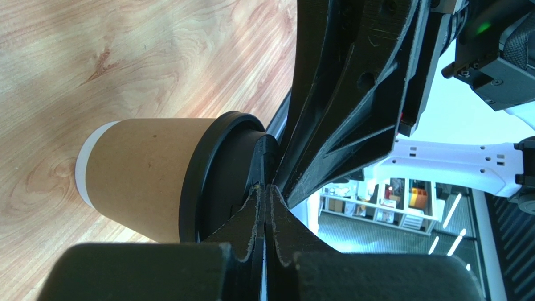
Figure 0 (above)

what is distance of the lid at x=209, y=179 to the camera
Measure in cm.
Approximately 12.5 centimetres
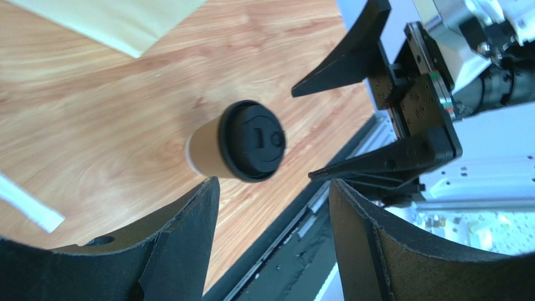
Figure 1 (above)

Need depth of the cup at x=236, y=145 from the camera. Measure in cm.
Approximately 29.5 centimetres
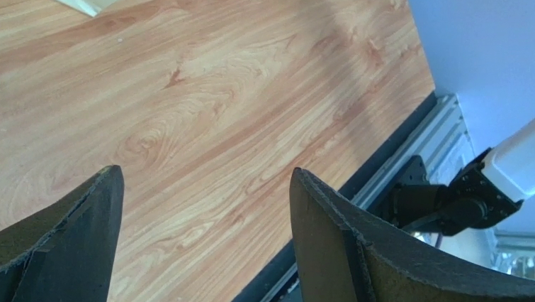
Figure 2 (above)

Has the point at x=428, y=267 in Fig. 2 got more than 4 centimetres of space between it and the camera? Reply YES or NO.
YES
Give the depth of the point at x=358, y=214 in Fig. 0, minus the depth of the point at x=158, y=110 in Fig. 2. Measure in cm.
382.0 centimetres
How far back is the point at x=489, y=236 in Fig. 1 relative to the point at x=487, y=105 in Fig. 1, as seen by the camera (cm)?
Approximately 52.9 centimetres
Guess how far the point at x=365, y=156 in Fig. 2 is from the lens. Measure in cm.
Approximately 62.0 centimetres
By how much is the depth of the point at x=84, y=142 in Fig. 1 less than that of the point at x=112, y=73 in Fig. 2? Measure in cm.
6.4 centimetres
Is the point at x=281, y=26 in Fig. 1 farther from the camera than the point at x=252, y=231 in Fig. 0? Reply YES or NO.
YES
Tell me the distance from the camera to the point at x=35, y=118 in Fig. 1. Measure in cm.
Approximately 26.3 centimetres
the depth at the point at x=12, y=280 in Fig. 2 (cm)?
Approximately 6.3 centimetres
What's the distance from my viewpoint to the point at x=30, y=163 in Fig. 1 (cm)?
Approximately 25.6 centimetres
